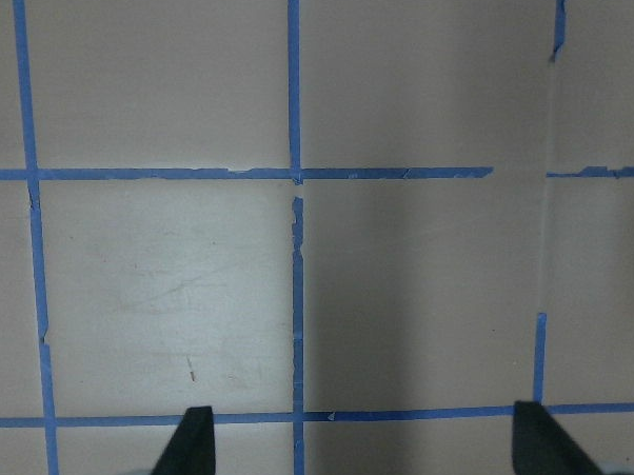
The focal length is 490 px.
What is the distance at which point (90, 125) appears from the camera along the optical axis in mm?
444

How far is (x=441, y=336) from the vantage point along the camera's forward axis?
0.480 m

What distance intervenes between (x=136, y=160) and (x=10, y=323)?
198 millimetres

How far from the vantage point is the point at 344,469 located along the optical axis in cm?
49.4

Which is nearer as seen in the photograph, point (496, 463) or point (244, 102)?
point (244, 102)

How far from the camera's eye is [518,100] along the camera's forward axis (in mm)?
454

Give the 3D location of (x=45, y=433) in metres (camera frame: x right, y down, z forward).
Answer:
(-0.265, 0.192, 0.478)

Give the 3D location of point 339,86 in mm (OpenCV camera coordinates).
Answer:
(21, -138, 447)

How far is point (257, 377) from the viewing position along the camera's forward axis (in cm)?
47.9

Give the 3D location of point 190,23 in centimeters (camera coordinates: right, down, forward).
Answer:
(-11.3, -19.0, 43.6)

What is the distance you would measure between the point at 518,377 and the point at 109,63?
19.32 inches

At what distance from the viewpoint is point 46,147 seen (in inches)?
17.54

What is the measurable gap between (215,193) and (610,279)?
1.292 feet

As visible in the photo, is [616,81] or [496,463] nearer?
[616,81]

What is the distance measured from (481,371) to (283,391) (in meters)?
0.198

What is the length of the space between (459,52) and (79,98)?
1.139ft

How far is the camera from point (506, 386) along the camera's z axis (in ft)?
1.603

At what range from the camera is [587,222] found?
47.1cm

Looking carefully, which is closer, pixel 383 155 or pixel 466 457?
pixel 383 155

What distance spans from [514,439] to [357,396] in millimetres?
355

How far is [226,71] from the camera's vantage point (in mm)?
442
